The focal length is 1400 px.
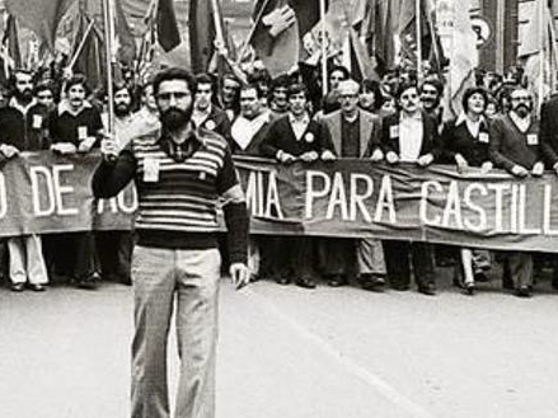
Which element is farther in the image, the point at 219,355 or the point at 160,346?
the point at 219,355

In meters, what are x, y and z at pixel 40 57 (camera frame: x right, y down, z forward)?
(-4.28, -2.71, 24.91)

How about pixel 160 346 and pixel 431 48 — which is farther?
pixel 431 48

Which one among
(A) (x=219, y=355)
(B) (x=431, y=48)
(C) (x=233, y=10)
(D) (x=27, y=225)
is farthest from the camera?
(C) (x=233, y=10)

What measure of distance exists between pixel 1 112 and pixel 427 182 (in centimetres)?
397

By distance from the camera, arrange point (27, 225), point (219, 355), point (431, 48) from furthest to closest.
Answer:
point (431, 48)
point (27, 225)
point (219, 355)

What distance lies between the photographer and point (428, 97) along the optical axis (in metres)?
13.7

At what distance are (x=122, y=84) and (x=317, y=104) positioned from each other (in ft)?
7.03

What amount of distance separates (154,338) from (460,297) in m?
5.89

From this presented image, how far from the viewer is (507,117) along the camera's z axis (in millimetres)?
12925

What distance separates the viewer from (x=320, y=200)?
1288 centimetres

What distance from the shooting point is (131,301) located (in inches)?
460

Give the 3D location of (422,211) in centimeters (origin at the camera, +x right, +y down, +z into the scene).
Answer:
(129, 2, 1271)

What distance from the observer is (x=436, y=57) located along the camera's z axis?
57.6ft

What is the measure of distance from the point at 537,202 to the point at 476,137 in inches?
33.4

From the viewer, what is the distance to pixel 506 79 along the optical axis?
67.6 feet

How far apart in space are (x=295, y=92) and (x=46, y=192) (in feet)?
8.10

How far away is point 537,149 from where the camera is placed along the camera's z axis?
12844 mm

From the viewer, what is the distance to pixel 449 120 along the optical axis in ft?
43.5

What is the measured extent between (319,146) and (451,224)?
1.45 m

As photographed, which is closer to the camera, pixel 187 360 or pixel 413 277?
pixel 187 360

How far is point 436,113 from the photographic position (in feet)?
44.8

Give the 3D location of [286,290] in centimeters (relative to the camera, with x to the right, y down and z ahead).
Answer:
(7, 72, 1243)
